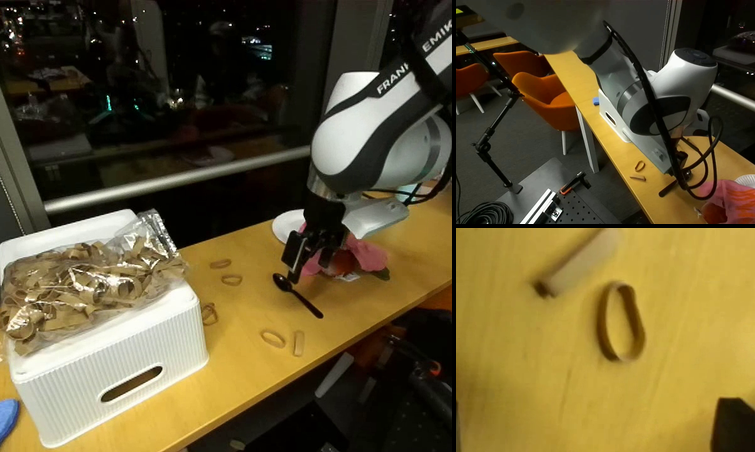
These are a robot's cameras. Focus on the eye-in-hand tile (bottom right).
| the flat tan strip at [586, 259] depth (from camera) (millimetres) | 285 |
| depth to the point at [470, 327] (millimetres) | 281 |
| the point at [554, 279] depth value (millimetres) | 280 |
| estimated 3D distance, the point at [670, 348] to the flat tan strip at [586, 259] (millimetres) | 90 |
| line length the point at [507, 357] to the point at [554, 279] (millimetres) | 58 |
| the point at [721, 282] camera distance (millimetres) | 329 |
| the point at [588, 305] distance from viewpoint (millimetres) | 303 |
